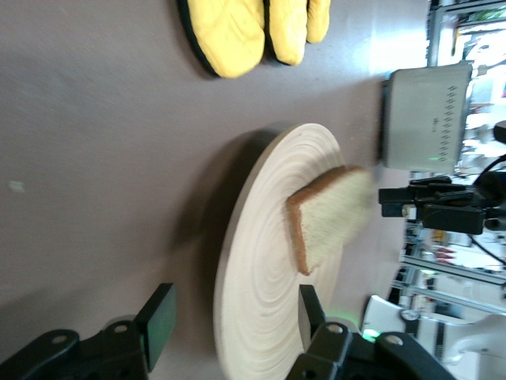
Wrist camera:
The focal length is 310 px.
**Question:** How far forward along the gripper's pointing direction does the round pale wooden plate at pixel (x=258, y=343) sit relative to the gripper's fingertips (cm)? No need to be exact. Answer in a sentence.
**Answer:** Projected onto the approach axis, the distance from the fingertips to the round pale wooden plate at pixel (x=258, y=343) comes to 15 centimetres.

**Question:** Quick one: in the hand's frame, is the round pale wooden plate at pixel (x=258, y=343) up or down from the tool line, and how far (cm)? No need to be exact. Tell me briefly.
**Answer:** You'd move 11 centimetres down.

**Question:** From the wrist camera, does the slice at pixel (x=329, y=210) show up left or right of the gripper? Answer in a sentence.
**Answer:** Aligning the TCP with the slice at pixel (x=329, y=210) requires a shift to the right.

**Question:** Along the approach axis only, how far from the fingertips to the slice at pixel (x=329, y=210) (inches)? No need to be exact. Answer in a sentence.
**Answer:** Along where the gripper points, the separation between its tips and the slice at pixel (x=329, y=210) is 9 inches.

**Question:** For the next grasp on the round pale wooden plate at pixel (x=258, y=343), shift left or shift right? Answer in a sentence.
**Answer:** To reach the round pale wooden plate at pixel (x=258, y=343), the hand has to go right.

